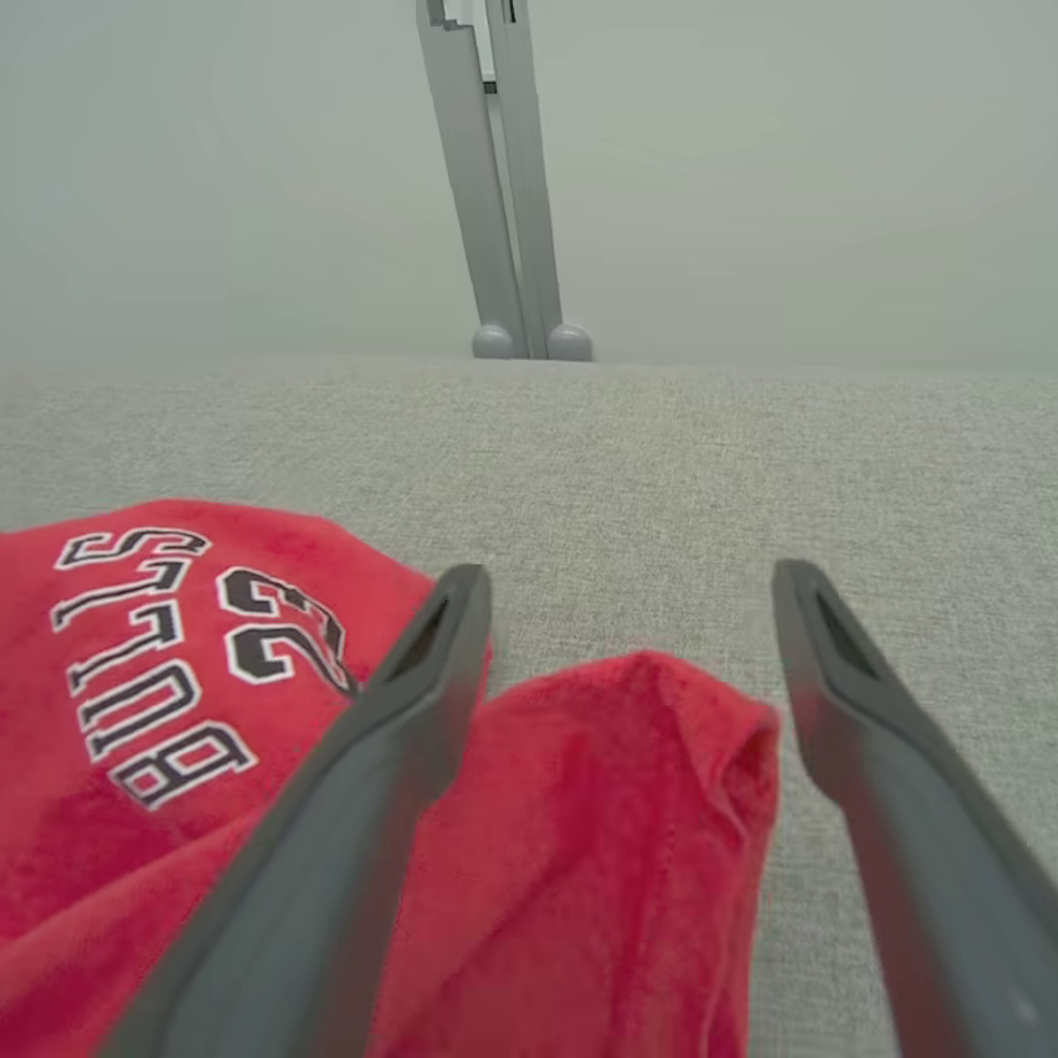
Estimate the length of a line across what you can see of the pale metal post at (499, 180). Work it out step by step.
True size ≈ 7.7 cm
Edge pixels: (452, 189), (544, 173)
Size in the image = √((544 - 452)² + (189 - 173)²) = 93 px
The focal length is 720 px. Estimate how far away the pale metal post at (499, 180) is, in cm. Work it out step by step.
Distance from the camera = focal length × true size / size in the image = 720 × 7.7 / 93 = 59.6 cm
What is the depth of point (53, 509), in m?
0.262
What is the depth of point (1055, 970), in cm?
5.4
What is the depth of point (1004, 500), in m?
0.239
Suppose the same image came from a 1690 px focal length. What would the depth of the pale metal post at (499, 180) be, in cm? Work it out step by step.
Distance from the camera = focal length × true size / size in the image = 1690 × 7.7 / 93 = 139.9 cm
